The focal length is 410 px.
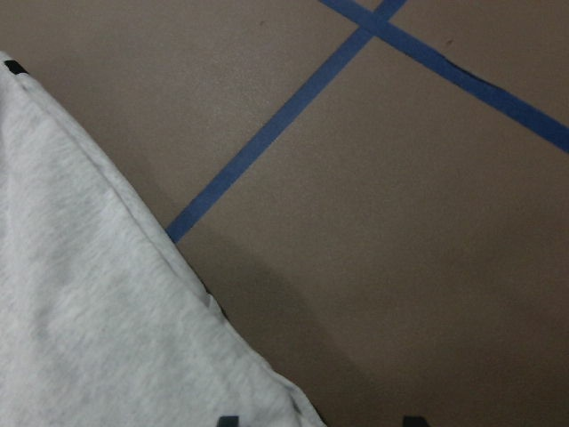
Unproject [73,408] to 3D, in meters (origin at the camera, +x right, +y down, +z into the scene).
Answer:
(-0.091, 0.084, 0.175)

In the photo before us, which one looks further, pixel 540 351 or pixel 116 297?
pixel 116 297

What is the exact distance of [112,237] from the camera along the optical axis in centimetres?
19.4

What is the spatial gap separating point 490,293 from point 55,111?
23.9cm

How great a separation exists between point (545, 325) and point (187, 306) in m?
0.143

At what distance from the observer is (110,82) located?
0.801ft

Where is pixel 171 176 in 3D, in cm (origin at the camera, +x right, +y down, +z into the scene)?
(-6.0, -1.9, 21.4)

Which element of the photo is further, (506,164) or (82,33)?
(82,33)

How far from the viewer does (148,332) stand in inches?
6.97

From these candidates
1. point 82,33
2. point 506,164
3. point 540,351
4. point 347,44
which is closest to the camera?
point 540,351

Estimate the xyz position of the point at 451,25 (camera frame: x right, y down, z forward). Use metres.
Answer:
(0.082, -0.092, 0.202)

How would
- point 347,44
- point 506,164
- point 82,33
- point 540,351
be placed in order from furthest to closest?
1. point 82,33
2. point 347,44
3. point 506,164
4. point 540,351

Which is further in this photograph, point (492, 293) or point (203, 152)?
point (203, 152)

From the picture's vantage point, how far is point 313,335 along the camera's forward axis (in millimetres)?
175

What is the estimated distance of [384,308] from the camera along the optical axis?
171 mm

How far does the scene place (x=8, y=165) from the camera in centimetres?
22.7

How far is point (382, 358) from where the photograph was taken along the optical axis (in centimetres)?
16.6

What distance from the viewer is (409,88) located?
198 mm

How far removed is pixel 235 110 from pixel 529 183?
143mm

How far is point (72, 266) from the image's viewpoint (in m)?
0.192

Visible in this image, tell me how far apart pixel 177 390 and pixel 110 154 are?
132mm

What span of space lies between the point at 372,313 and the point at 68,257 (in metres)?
0.142

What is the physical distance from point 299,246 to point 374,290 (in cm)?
3.8
